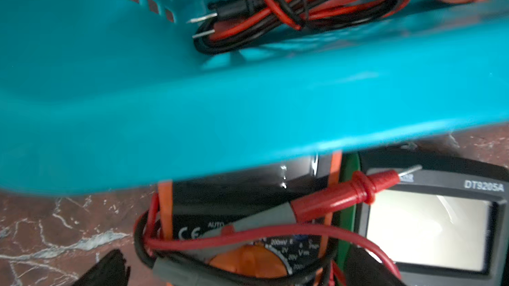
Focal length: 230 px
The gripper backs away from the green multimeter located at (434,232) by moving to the left.
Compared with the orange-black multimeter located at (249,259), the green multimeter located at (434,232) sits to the right in the photo.
